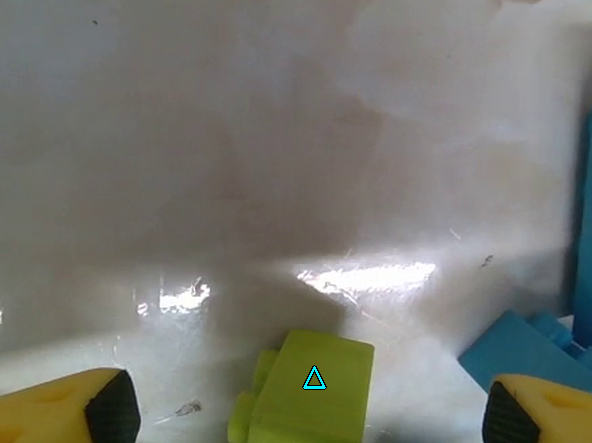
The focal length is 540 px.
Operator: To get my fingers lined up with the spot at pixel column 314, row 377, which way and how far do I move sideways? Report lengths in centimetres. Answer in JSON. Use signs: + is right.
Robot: {"right_cm": 0.1}
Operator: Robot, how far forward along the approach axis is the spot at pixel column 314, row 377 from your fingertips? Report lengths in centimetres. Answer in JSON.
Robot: {"estimate_cm": 0.8}
